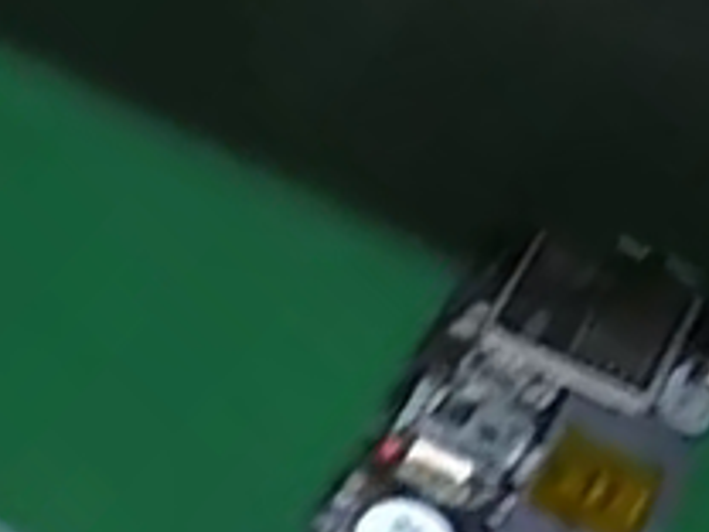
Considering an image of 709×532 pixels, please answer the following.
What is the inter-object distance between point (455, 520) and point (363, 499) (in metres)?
0.020

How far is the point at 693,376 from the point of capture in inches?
17.71

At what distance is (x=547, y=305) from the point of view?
0.456 m

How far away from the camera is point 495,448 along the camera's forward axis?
426 millimetres

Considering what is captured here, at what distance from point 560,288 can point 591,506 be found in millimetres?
62

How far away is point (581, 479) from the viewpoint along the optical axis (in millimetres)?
423

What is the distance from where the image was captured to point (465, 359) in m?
0.443

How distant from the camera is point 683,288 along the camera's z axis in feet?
1.548

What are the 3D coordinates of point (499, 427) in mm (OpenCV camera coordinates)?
(32, 36, 431)

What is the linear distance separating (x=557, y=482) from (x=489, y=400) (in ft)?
0.084

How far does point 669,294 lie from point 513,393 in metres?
0.055

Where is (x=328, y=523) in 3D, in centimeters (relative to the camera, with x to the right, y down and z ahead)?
(-0.5, 5.5, 40.6)

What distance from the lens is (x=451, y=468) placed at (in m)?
0.421

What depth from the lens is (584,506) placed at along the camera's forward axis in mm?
419

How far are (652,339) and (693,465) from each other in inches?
1.47

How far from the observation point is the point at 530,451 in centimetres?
42.7

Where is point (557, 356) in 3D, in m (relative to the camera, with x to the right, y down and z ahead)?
(0.046, 0.021, 0.447)
